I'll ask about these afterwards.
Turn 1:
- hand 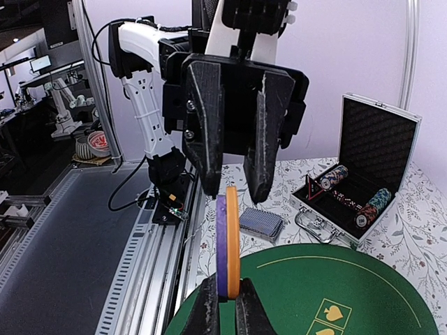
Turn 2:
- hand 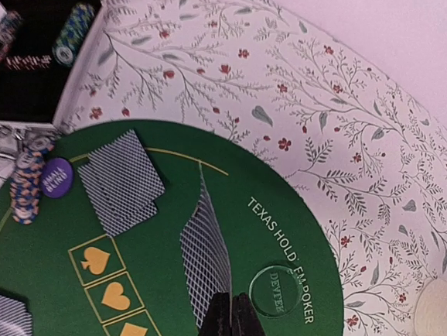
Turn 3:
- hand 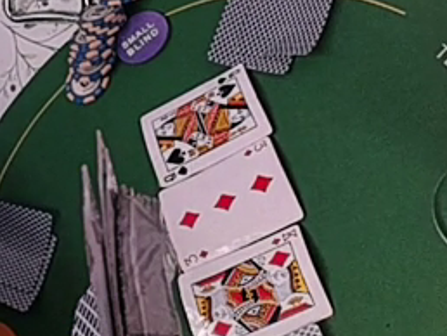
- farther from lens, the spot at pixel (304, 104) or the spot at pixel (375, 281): the spot at pixel (304, 104)
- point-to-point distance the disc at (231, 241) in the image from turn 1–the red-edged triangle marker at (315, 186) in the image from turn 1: 55.0 cm
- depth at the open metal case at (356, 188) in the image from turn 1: 56.8 cm
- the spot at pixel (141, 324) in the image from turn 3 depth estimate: 9.0 cm
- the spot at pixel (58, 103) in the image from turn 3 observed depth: 45.9 cm
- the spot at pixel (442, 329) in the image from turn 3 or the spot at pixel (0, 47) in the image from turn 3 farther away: the spot at pixel (0, 47) in the image from turn 3
